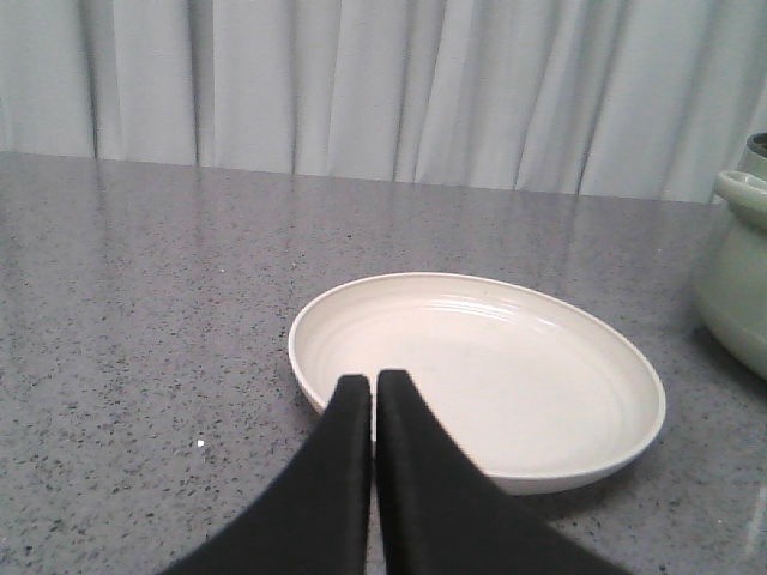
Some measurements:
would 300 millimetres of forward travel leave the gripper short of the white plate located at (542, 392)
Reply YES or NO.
NO
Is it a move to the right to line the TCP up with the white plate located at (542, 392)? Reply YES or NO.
YES
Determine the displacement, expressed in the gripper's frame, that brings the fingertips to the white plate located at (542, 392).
98 millimetres to the right, then 115 millimetres down, then 175 millimetres forward
